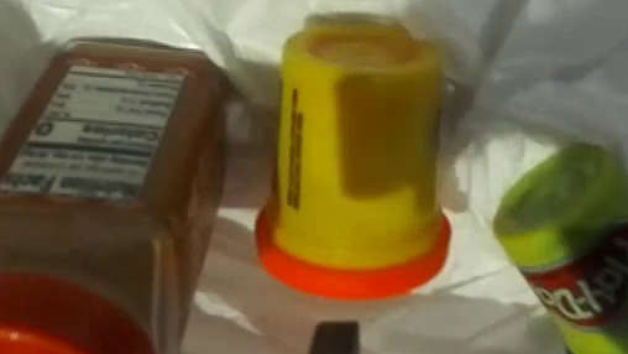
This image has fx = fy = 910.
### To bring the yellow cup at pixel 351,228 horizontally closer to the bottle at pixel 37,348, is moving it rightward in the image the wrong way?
Yes

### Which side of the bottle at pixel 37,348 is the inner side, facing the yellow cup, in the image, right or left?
Right

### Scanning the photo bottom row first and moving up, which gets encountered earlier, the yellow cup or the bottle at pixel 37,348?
The bottle

